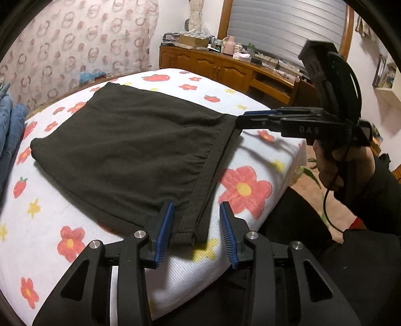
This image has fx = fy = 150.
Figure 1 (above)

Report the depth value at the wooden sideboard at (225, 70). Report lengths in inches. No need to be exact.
About 48 inches
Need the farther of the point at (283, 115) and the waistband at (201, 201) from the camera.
The point at (283, 115)
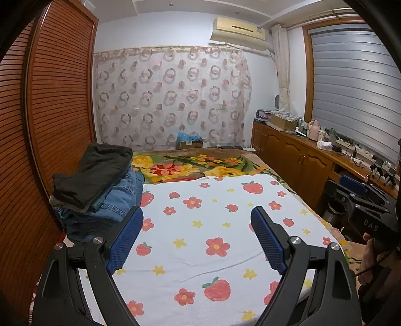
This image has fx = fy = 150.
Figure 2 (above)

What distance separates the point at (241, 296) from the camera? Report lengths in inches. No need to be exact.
About 8 inches
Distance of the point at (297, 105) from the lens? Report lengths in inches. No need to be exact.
About 65 inches
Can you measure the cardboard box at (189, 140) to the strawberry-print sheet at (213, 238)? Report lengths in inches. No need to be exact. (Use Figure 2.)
About 71 inches
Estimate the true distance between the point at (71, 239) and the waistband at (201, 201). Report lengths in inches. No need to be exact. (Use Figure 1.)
About 5 inches
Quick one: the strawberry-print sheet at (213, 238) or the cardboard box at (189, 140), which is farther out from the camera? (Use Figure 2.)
The cardboard box
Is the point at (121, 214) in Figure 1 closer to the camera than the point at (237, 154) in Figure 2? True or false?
True
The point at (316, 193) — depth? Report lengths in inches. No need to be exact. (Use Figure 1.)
About 18 inches
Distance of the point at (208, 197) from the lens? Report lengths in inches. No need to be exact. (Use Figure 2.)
About 18 inches
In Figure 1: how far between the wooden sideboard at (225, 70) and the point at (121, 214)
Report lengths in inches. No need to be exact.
About 59 inches
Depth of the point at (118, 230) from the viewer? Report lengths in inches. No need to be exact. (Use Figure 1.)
About 4 inches
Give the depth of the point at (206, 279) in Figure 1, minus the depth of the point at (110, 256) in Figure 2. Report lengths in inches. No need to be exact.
2 inches
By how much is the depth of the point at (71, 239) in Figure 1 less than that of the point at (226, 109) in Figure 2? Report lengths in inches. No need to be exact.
78 inches
